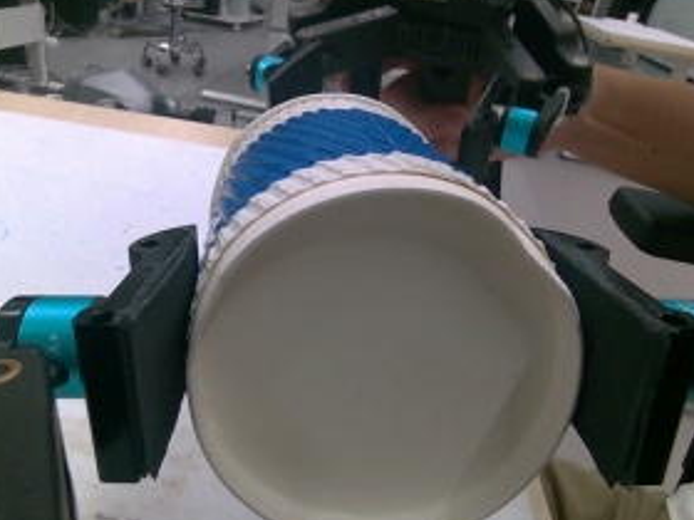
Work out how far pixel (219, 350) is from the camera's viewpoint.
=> around 7.8 cm
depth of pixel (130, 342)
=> around 6.8 cm
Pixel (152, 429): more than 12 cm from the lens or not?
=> no
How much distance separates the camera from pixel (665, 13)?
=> around 467.7 cm
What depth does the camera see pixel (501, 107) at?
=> around 18.8 cm
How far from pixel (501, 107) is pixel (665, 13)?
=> around 557.9 cm
